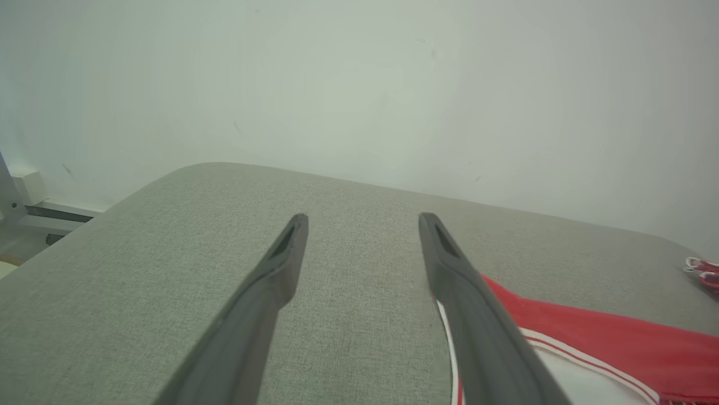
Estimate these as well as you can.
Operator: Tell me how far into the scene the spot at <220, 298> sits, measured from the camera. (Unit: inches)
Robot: I'd estimate 9.5 inches.
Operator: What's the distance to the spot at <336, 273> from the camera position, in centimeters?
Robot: The spot at <336, 273> sits about 28.4 centimeters away.
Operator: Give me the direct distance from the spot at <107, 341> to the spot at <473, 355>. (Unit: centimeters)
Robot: 26.5 centimeters
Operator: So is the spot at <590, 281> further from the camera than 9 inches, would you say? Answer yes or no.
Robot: yes
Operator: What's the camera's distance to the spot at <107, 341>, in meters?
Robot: Around 0.197 meters.
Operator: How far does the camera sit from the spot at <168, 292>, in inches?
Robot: It's roughly 9.4 inches from the lens.
